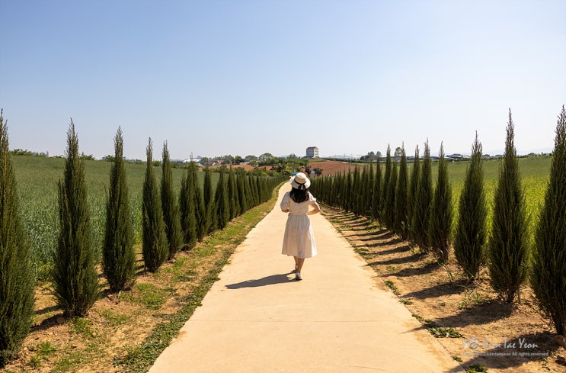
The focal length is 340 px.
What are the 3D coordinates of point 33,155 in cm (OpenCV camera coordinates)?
(-2788, -350, 3806)

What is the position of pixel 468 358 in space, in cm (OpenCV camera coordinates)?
(192, 177, 352)

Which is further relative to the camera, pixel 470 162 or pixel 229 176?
pixel 229 176

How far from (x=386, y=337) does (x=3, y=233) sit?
14.3ft

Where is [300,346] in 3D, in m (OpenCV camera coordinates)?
(0.19, 1.74, 3.70)

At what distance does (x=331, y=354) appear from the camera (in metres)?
3.52

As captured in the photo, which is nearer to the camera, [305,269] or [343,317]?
[343,317]

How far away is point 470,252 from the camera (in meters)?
6.27

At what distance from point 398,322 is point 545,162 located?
46450 mm

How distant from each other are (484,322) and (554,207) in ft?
5.65

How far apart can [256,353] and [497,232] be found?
4091 mm

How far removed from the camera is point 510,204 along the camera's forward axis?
5.19 meters

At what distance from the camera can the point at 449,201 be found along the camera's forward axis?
26.0 ft

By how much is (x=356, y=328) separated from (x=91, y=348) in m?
3.12

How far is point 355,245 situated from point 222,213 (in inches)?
238

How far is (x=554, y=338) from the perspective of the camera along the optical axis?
390 cm

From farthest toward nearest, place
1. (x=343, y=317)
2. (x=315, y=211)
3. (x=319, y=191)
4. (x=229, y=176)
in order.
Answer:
(x=319, y=191), (x=229, y=176), (x=315, y=211), (x=343, y=317)

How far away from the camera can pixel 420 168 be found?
988cm

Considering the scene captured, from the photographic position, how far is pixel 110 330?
4504mm

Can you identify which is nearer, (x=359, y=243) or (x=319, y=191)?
(x=359, y=243)

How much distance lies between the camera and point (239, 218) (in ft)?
64.2

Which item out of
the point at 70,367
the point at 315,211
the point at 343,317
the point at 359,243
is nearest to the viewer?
the point at 70,367

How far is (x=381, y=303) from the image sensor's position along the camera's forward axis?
518cm
